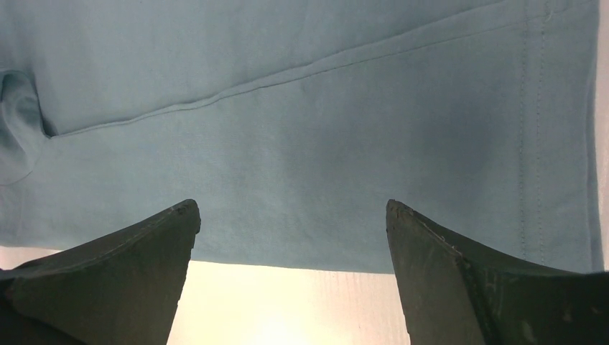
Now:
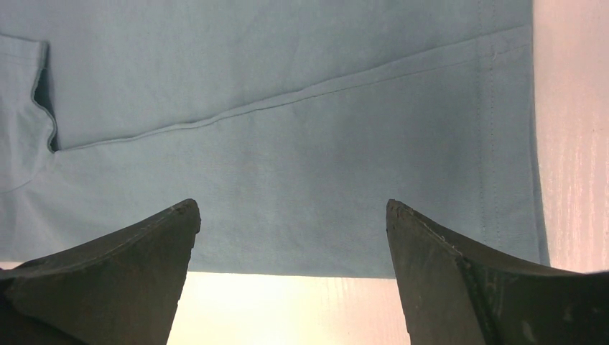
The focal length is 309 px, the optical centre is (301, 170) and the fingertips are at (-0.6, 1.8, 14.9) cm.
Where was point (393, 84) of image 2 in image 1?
[419, 54]
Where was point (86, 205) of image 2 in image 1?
[88, 192]
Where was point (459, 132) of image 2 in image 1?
[498, 111]
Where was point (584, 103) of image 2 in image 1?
out of view
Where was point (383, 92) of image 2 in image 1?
[406, 64]
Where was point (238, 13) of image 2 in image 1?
out of view
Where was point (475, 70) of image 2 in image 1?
[522, 34]
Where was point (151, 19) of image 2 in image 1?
out of view
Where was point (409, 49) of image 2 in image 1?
[439, 11]
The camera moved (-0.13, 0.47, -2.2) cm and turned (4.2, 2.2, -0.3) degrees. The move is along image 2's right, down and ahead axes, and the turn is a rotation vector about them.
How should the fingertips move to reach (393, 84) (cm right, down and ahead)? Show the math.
Same point in image 1: (419, 54)
Lens distortion: small
With the camera's turn undone = (419, 54) rotated by (-4.2, -2.2, 0.3) degrees = (403, 81)
Disparity in x = 403 - 393 = 10 px
Pixels from centre = 403 - 301 = 102 px
Depth = (focal length * move right - pixels from centre * move ahead) / disparity = (309 * (-0.13) - 102 * (-2.2)) / 10 = (-40.17 - (-224.4)) / 10 = 184.23 / 10 = 18.4 cm
Right of the camera = (x - centre x) * depth / focal length = (393 - 301) * 18.4 / 309 = 5.5 cm
Down from the camera = (y - centre y) * depth / focal length = (84 - 170) * 18.4 / 309 = -5.1 cm
Offset = (right, down, depth) - fingertips = (5.5, -5.1, 18.4) - (-0.6, 1.8, 14.9) = (6.1, -6.9, 3.5) cm
Is that point where the fingertips would close? no
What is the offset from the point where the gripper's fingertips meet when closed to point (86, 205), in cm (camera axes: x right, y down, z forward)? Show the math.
Same point in image 1: (88, 192)
Lens distortion: small
With the camera's turn undone = (88, 192) rotated by (-4.2, -2.2, 0.3) degrees = (68, 215)
Disparity in x = 68 - 86 = -18 px
Pixels from centre = 68 - 301 = -233 px
Depth = (focal length * move right - pixels from centre * move ahead) / disparity = (309 * (-0.13) - (-233) * (-2.2)) / (-18) = (-40.17 - 512.6) / (-18) = -552.77 / (-18) = 30.7 cm
Right of the camera: about -21.6 cm
Down from the camera: about 3.5 cm
Offset = (right, down, depth) - fingertips = (-21.6, 3.5, 30.7) - (-0.6, 1.8, 14.9) = (-21.0, 1.7, 15.8) cm
Is that point where the fingertips would close? no
